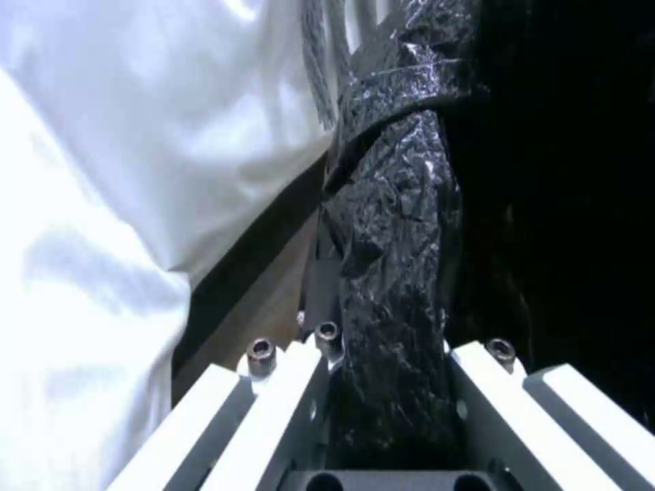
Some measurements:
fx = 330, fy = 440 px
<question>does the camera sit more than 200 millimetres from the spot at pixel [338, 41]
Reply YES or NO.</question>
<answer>YES.</answer>
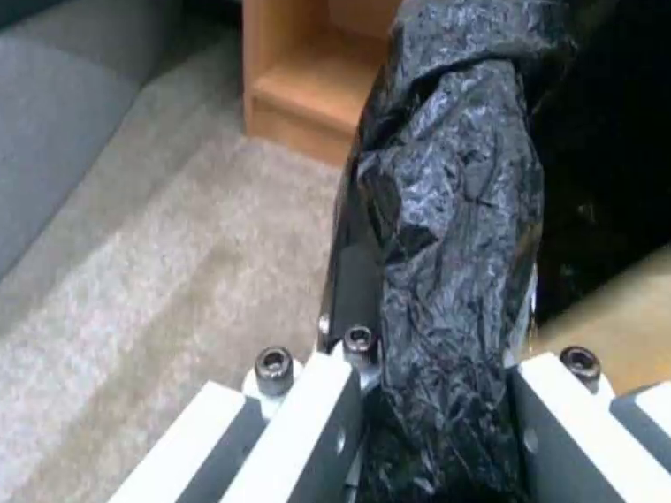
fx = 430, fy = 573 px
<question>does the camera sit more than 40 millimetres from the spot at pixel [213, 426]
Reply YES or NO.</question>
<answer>YES.</answer>
